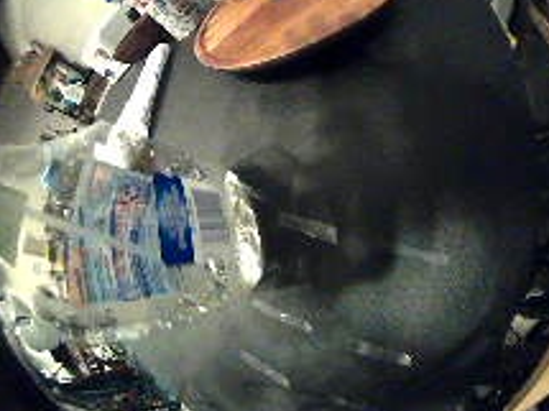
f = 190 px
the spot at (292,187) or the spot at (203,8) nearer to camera the spot at (292,187)
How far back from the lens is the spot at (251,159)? 16.6 cm
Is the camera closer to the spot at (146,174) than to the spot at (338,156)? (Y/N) Y
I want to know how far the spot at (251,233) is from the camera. 11.8 cm
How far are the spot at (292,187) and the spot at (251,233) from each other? 5.0 cm
